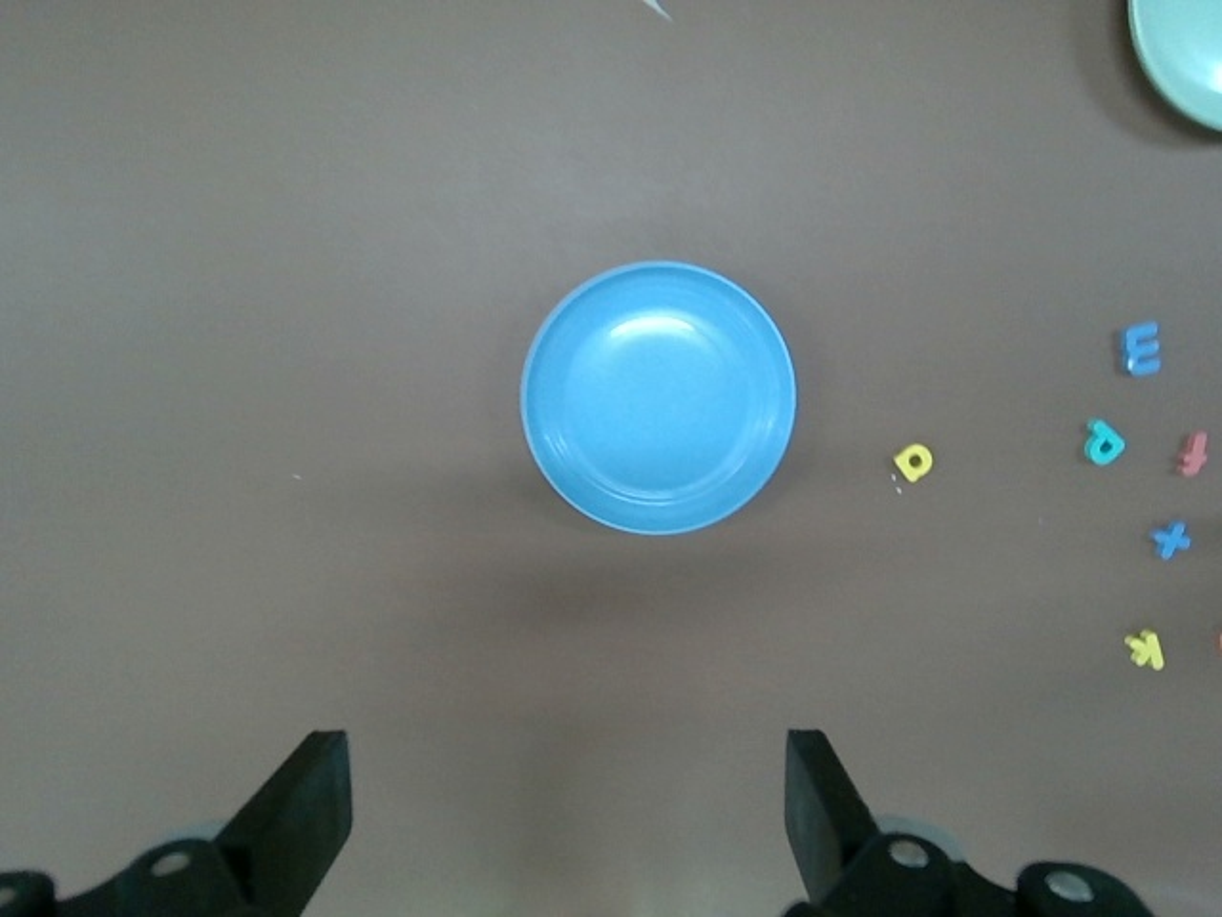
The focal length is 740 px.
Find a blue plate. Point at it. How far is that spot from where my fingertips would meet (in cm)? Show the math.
Where the fingertips would meet: at (570, 746), depth: about 16.4 cm
Blue plate: at (659, 396), depth: about 55.1 cm
Forward = object depth - fingertip depth = 55.1 - 16.4 = 38.7 cm
Right of the fingertips: about 4.2 cm
Down from the fingertips: about -11.5 cm
Distance = sqrt(forward^2 + right^2 + down^2) = sqrt(38.7^2 + 4.2^2 + (-11.5)^2) = 40.6 cm
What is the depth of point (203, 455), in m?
0.563
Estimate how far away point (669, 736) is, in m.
0.615
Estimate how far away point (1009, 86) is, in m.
0.517
